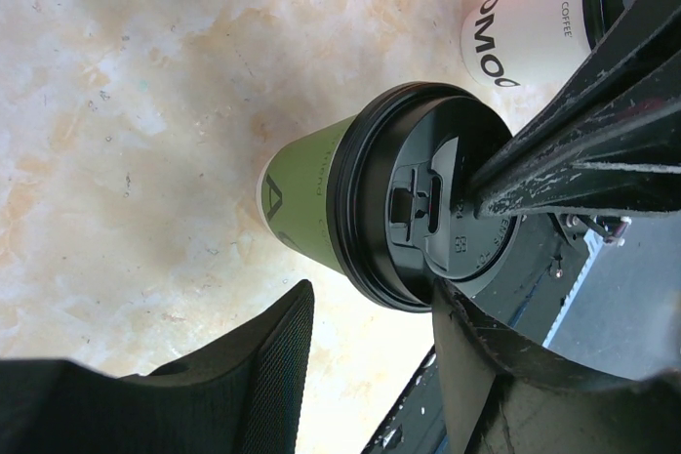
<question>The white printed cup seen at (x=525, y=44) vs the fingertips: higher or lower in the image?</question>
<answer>Higher</answer>
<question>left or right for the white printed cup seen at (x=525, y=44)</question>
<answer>Right</answer>
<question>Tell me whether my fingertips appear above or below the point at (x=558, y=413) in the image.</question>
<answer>Above</answer>
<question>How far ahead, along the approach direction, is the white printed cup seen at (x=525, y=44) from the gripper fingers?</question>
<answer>19 centimetres</answer>
